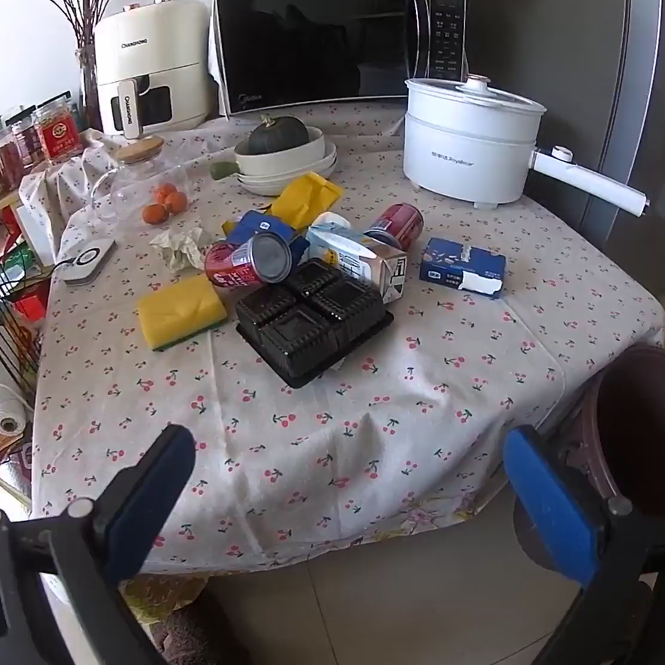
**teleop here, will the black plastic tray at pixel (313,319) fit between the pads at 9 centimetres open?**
no

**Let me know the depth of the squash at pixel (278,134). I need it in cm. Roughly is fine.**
Roughly 51 centimetres.

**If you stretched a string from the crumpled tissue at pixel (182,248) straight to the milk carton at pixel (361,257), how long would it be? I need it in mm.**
The distance is about 214 millimetres.

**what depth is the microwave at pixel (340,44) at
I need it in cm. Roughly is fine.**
I'd estimate 49 centimetres.

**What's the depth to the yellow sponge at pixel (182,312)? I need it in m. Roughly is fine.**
It's about 0.33 metres away.

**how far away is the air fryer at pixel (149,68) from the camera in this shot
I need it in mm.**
It's 477 millimetres away.

